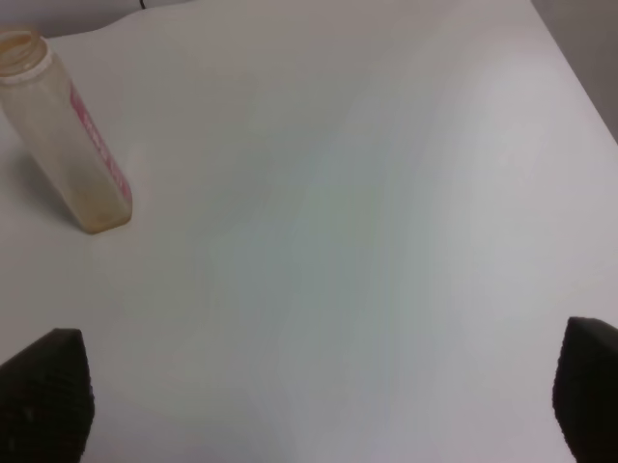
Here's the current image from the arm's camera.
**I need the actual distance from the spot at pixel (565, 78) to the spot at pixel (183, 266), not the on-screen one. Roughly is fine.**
About 14in, straight-line.

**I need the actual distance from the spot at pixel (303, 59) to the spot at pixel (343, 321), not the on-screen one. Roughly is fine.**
About 11in, straight-line.

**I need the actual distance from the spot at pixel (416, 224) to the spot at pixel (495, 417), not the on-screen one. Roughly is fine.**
About 6in, straight-line.

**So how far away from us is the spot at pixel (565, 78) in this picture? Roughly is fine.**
Approximately 20in.

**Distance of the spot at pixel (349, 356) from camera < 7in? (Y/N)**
N

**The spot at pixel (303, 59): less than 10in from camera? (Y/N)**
N

